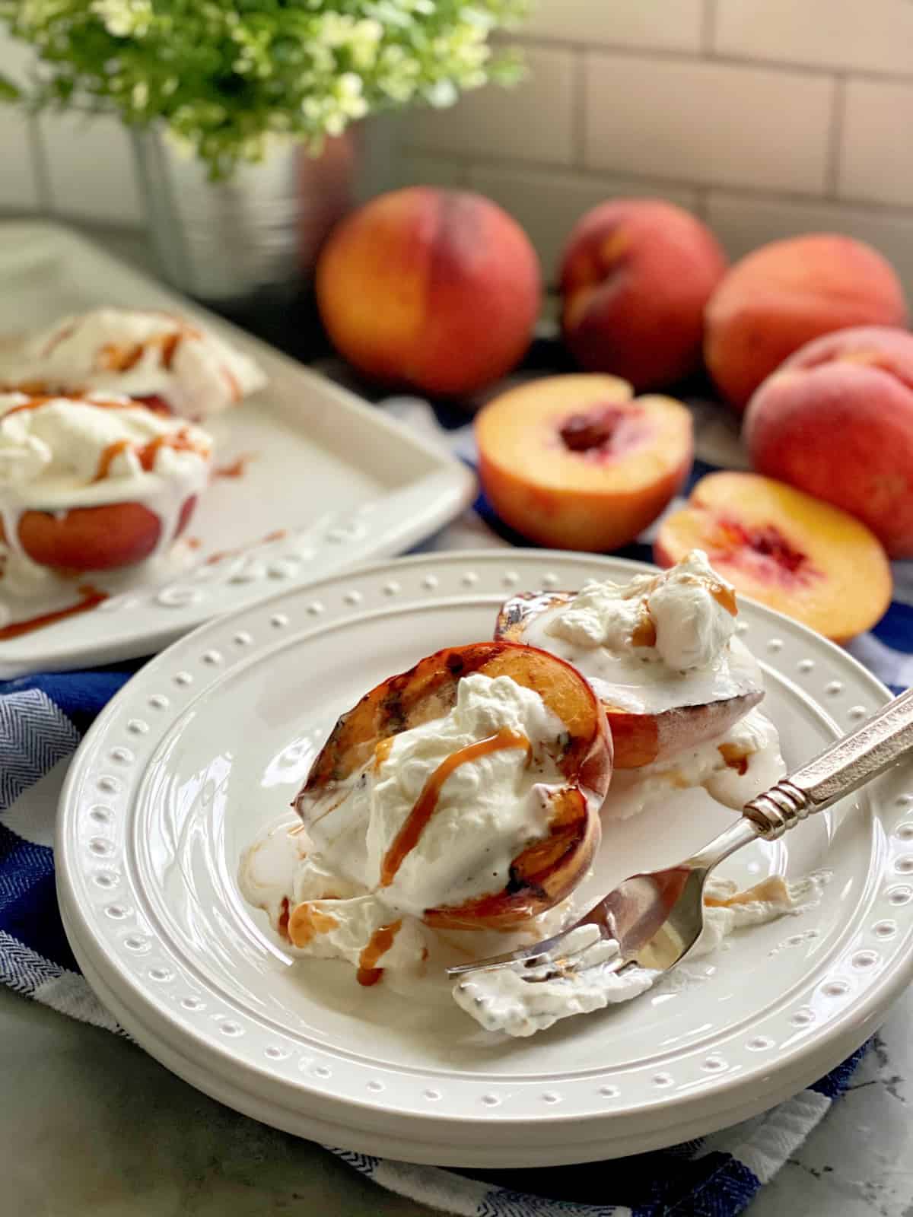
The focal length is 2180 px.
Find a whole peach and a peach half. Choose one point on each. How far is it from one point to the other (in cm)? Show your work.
Whole peach: at (429, 291), depth ≈ 79.8 cm
Peach half: at (570, 756), depth ≈ 51.6 cm
Difference across the image ≈ 15.5 cm
Depth difference = 79.8 - 51.6 = 28.2 cm
Straight-line distance = √(difference across the image² + depth difference²) = √(15.5² + 28.2²) = 32.2 cm
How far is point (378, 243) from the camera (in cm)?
80.7
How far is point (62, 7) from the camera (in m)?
0.763
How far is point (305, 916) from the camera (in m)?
0.517
